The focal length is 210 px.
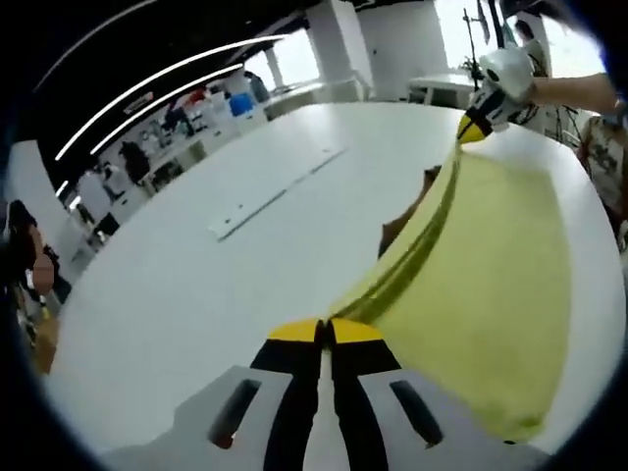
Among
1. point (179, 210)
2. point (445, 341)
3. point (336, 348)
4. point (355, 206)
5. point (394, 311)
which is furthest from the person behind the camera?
point (179, 210)

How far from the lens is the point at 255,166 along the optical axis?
0.44m

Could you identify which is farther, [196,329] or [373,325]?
[196,329]

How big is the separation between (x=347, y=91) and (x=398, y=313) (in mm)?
3341

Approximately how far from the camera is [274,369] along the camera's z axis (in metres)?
0.07

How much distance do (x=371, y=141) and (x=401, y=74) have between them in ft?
14.10

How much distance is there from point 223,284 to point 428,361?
20.8cm

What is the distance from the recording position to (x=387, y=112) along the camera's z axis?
53.6 cm

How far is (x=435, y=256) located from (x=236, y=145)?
2.418 feet

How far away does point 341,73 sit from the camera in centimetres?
309.0

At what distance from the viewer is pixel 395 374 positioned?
0.198 ft

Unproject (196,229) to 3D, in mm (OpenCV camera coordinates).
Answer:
(-215, -7, 311)

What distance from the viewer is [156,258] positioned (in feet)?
0.93

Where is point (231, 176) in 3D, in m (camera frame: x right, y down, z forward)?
(-0.213, -0.133, 0.440)

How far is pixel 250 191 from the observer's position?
34.7 cm

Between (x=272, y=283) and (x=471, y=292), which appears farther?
(x=272, y=283)

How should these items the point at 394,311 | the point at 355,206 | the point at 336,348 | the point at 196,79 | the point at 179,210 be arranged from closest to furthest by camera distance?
the point at 336,348, the point at 394,311, the point at 355,206, the point at 179,210, the point at 196,79

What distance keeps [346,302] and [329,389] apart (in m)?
0.06

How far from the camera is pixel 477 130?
0.24 meters

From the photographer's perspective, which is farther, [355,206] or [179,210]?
[179,210]

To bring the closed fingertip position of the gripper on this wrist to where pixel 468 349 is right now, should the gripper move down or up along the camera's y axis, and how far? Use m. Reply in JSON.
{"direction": "down", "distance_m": 0.030}

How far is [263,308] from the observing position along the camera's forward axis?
0.569ft

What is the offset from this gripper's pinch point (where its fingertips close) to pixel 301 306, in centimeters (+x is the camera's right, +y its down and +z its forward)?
(-1.5, 1.1, 4.3)

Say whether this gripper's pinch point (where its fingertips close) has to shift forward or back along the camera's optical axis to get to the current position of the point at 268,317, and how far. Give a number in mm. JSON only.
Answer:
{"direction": "forward", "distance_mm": 42}

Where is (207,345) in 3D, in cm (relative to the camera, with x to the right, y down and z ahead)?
(-10.7, 10.5, 15.2)

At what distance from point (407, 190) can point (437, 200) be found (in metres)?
0.05

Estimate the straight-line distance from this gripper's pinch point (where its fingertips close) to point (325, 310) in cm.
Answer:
3.7
